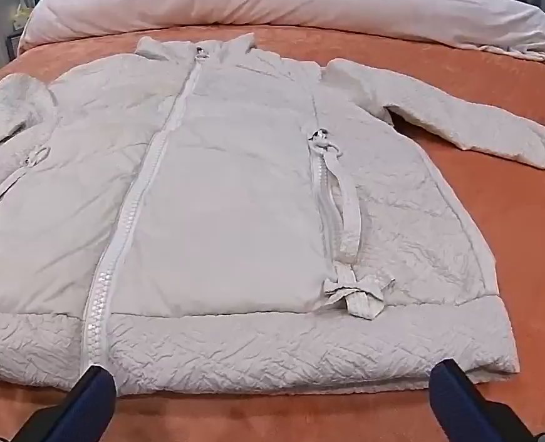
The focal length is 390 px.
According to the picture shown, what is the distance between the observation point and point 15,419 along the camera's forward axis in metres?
0.174

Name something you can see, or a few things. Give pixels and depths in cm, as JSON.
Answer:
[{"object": "pale rolled duvet", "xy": [289, 3], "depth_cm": 92.4}]

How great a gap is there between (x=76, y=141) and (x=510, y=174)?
470 mm

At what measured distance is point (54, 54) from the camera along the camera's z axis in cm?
89.3

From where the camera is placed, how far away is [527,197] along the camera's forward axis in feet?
1.150

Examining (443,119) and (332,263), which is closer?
(332,263)

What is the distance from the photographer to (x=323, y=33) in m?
0.914

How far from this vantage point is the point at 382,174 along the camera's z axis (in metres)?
0.295

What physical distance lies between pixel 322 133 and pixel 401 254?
0.494 feet

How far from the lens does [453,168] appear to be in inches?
14.76

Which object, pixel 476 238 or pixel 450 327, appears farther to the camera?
pixel 476 238

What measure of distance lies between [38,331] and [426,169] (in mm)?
312

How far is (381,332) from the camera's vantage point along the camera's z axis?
18.5 cm

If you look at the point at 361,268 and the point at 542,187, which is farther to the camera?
the point at 542,187

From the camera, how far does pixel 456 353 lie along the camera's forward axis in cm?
17.7

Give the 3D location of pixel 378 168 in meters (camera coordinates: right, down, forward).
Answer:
(0.085, -0.043, 0.301)

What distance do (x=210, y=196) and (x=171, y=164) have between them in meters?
0.060

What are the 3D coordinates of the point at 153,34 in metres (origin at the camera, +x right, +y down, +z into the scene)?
(-0.326, -0.528, 0.954)
